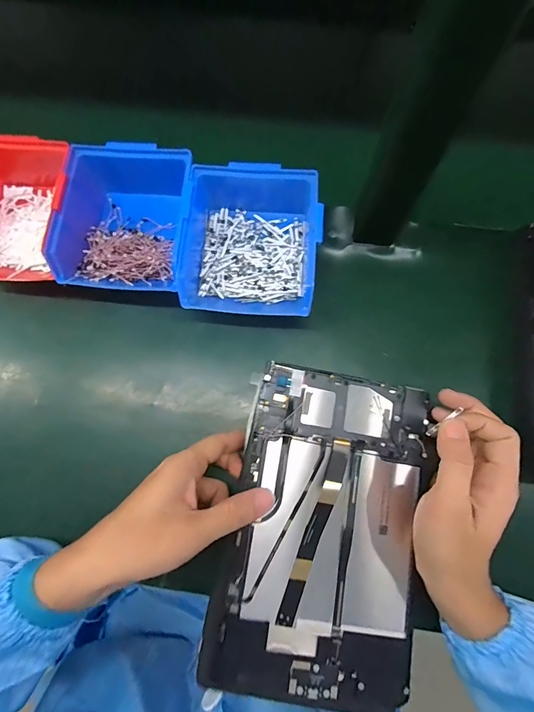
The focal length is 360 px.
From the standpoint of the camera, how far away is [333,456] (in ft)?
0.992

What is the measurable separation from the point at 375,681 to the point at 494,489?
0.170 meters

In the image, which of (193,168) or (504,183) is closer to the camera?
(193,168)

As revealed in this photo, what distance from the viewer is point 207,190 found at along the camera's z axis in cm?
38.4

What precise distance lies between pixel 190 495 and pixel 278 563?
93 mm

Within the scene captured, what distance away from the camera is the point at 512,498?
0.834ft

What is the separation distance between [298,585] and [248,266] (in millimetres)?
294

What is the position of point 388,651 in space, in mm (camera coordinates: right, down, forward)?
(94, 227, 279)

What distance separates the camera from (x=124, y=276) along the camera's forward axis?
1.189 ft

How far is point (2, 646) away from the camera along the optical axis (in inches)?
9.22

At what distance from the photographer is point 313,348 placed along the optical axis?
374mm

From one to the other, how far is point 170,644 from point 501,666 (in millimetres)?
295

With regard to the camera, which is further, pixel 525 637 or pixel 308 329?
pixel 308 329

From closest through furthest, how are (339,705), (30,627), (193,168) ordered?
(30,627) → (339,705) → (193,168)

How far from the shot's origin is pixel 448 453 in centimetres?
26.1

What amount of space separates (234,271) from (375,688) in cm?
37.2

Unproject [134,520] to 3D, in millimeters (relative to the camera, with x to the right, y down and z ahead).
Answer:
(-88, 109, 241)

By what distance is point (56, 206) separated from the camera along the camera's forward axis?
1.101 ft

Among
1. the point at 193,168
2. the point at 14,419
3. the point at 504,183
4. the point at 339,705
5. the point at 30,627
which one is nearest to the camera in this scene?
the point at 30,627

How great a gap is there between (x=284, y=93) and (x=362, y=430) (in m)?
0.559

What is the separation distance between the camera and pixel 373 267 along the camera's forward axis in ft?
1.273

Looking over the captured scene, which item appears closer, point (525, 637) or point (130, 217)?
point (525, 637)

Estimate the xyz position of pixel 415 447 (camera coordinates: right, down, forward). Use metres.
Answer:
(0.128, 0.079, 0.314)
